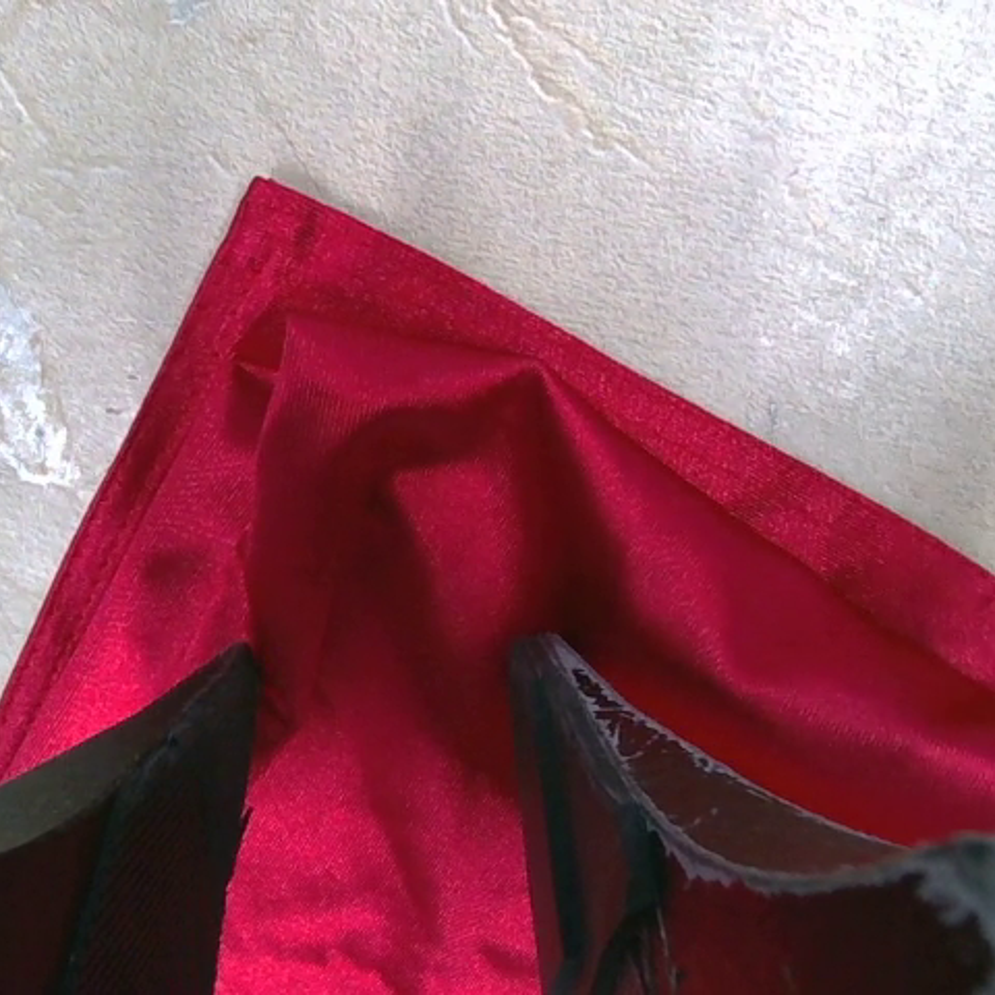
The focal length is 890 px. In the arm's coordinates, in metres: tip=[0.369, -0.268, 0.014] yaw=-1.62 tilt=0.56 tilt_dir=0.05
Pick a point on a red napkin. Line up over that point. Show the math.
Red napkin: at (409, 488)
Where the gripper would land: (398, 656)
Error right in the image ≈ 0.003 m
Error up in the image ≈ 0.029 m
Image right, in the arm's axes = (cos(yaw), sin(yaw)) = (cos(-1.62), sin(-1.62)) = (-0.049, -0.999)
Image up, in the arm's axes = (-sin(yaw), cos(yaw)) = (0.999, -0.049)
Move = error right * image right + error up * image up = 0.003 * (-0.049, -0.999) + 0.029 * (0.999, -0.049) = (0.029, -0.004) m
Target = tip + move = (0.369, -0.268) + (0.029, -0.004) = (0.398, -0.272) m
Length of the move = sqrt(0.029^2 + (-0.004)^2) = 0.029 m
Lined up before the move (within 0.02 m)? 0.029 >= 0.02, so no
